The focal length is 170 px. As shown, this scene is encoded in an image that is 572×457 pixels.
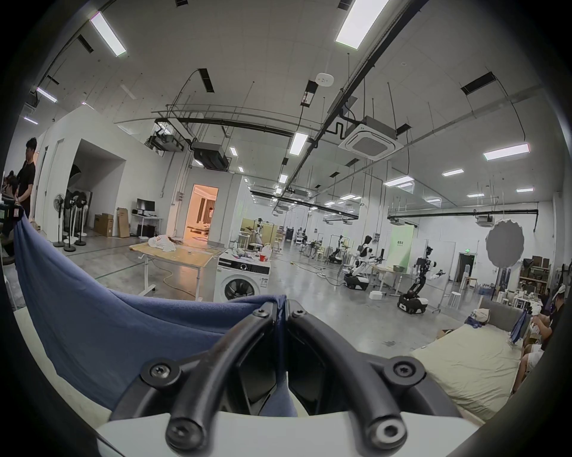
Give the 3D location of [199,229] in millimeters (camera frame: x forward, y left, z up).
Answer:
(6765, 3789, -11)

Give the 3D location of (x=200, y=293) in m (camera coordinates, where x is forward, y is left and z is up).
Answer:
(2.399, 1.380, -1.042)

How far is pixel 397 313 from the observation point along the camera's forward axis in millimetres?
2851

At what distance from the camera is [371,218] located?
6545mm

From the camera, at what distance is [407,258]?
4001 mm

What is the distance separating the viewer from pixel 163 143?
14.413 ft

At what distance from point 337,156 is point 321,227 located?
11.755 feet

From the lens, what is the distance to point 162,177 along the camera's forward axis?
5.310 metres

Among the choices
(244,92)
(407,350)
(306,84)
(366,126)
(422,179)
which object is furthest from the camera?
(422,179)

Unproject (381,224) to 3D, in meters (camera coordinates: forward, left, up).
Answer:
(6.537, -4.086, 0.193)

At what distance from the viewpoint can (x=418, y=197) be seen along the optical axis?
770.0 cm

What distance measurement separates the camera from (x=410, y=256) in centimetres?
411.9

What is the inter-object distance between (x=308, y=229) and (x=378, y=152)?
5667mm

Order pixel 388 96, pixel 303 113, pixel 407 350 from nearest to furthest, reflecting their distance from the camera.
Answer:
pixel 407 350
pixel 388 96
pixel 303 113

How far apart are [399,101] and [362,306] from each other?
17.691 ft

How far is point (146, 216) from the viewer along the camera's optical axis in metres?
4.457

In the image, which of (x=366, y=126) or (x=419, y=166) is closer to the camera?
(x=366, y=126)

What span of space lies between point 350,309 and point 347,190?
275.96 inches

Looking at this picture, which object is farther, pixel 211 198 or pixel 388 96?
pixel 211 198

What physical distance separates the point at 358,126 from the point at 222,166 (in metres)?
5.252

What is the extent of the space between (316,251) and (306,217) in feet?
5.851

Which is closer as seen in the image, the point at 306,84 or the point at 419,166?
the point at 306,84

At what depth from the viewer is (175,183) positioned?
17.906ft
